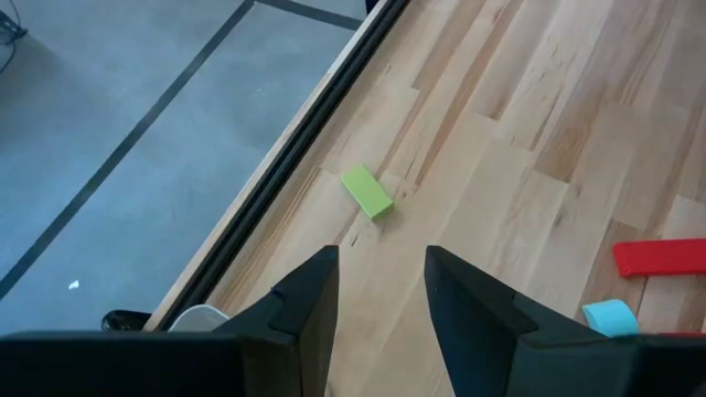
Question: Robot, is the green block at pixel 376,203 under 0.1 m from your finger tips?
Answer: no

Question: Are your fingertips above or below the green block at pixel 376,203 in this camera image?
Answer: below

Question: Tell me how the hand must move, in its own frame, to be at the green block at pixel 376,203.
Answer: 0.011 m right / 0.073 m down / 0.253 m forward

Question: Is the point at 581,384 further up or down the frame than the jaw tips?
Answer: down

